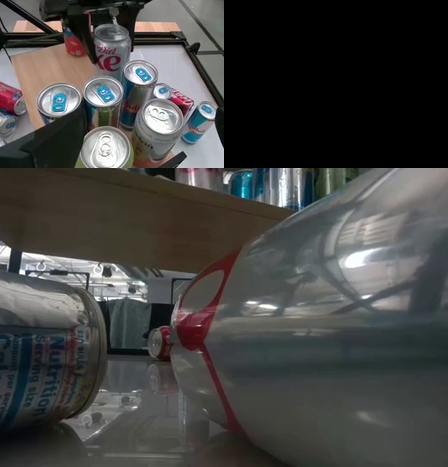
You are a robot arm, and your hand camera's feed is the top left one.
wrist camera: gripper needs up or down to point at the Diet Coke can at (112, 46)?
up
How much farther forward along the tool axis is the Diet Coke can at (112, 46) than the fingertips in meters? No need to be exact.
0.18 metres
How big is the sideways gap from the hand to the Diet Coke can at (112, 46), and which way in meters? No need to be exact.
left 0.04 metres
